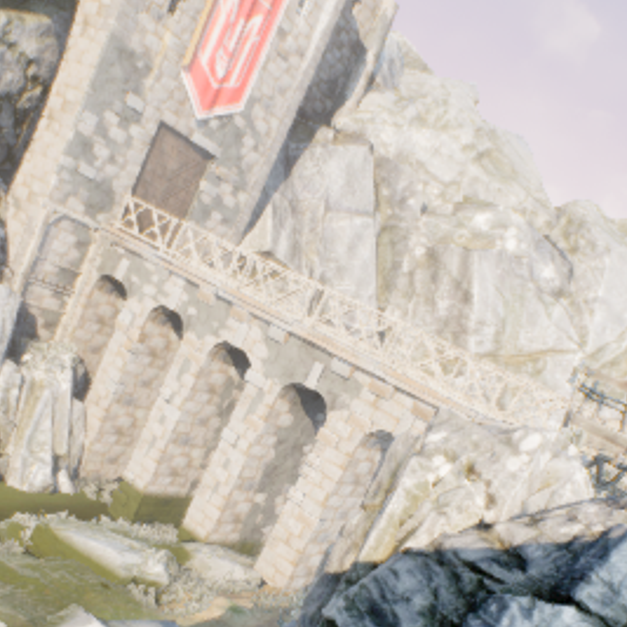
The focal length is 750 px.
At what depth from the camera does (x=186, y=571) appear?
1956cm

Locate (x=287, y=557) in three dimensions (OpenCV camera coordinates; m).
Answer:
(-0.72, 6.75, 19.77)

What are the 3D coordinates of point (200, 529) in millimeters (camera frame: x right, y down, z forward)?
(-3394, 6506, 21535)

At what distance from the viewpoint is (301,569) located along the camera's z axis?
20.0 meters

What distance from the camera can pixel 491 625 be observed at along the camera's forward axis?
6.09m

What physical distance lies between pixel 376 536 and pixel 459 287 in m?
29.5

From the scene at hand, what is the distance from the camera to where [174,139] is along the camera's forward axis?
1111 inches

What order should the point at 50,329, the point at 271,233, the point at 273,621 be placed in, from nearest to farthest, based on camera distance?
the point at 273,621
the point at 50,329
the point at 271,233

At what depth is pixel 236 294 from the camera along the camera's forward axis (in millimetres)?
22584

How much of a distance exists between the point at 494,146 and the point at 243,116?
60.6 ft

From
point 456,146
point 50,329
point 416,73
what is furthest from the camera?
point 416,73

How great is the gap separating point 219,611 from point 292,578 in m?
3.51

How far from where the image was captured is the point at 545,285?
125ft

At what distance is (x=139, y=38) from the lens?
25608 mm

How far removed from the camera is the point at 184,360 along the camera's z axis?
23435mm

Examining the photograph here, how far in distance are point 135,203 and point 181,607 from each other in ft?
51.6

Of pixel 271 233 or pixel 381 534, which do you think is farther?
pixel 271 233

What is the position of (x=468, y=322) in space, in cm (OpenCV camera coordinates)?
(717, 75, 3634)

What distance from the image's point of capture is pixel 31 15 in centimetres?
2441

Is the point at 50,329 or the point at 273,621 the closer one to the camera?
the point at 273,621

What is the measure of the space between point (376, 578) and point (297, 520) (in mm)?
12825

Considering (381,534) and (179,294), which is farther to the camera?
(179,294)

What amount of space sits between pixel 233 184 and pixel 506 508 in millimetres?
24598
